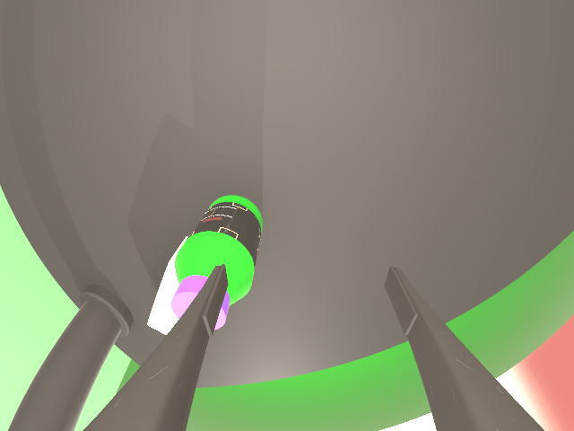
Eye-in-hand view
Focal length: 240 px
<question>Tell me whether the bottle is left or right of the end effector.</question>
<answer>left</answer>
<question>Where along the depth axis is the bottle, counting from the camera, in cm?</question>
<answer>around 12.8 centimetres</answer>
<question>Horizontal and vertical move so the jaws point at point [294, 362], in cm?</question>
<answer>0.1 centimetres to the left and 24.4 centimetres down</answer>
